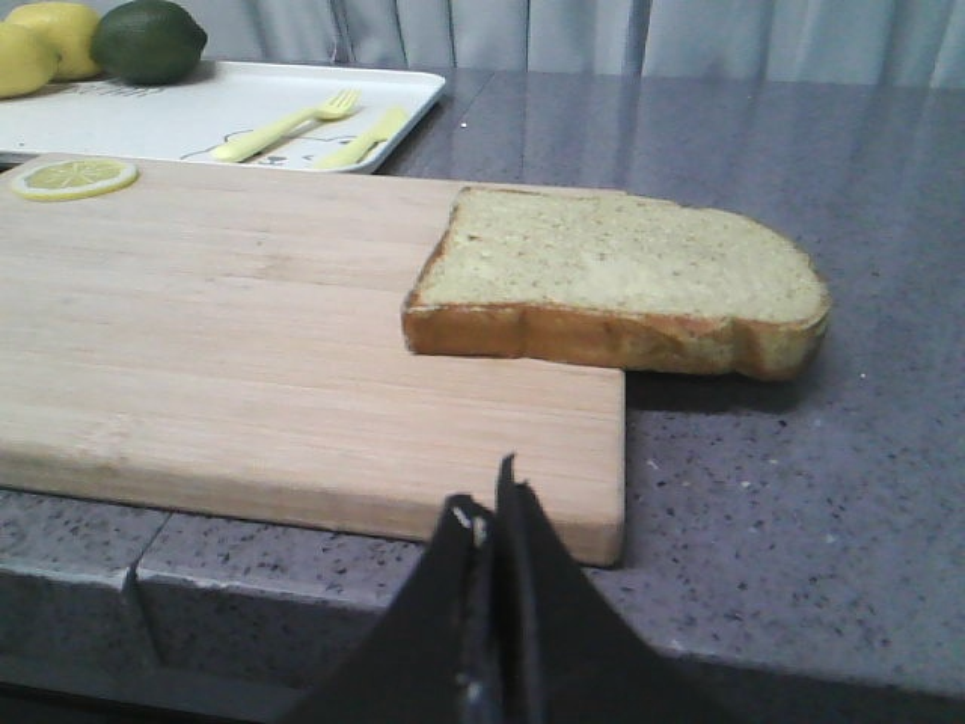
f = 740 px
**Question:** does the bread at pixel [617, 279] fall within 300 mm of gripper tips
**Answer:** yes

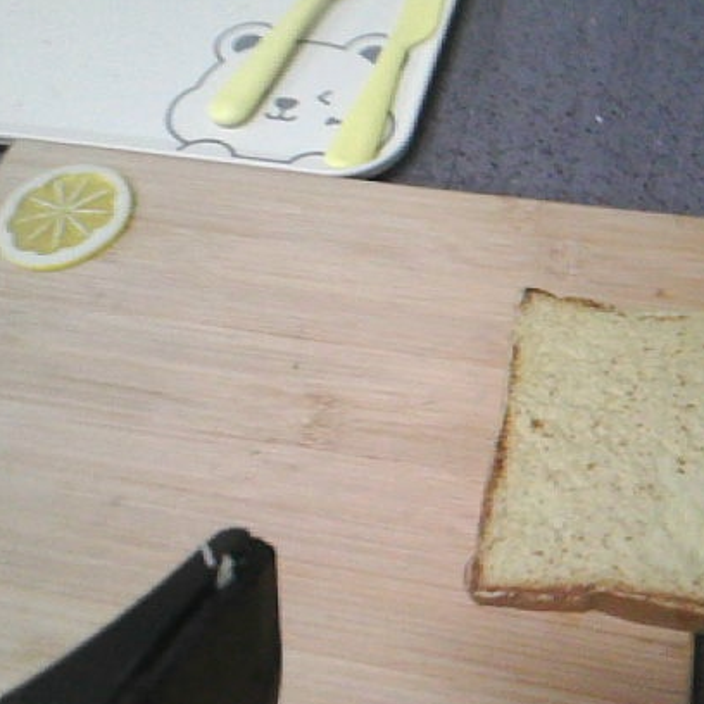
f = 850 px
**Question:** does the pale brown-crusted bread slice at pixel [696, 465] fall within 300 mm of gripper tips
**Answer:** yes

